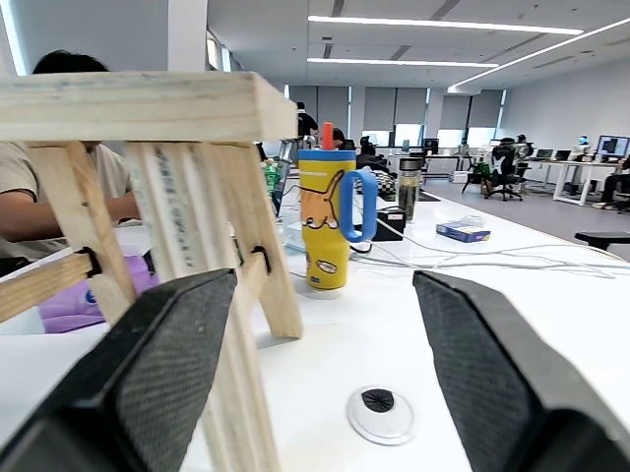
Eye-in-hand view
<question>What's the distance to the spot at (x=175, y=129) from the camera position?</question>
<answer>Depth: 0.115 m.</answer>
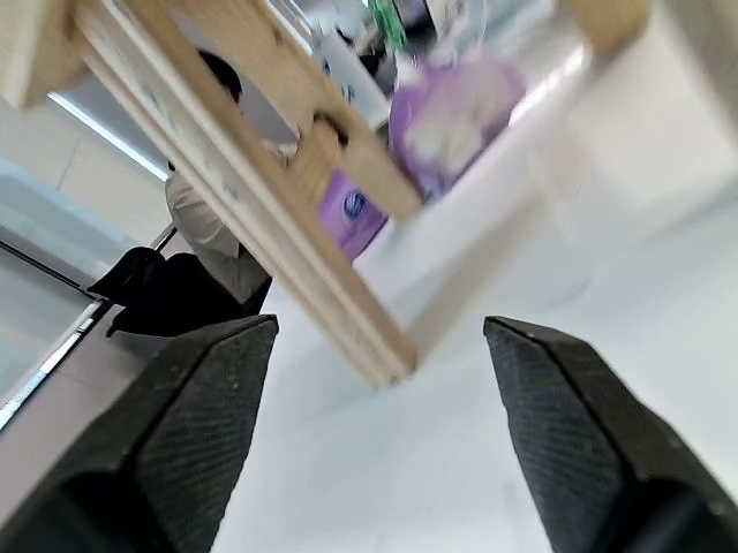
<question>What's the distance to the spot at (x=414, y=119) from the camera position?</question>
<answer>Depth: 0.281 m.</answer>
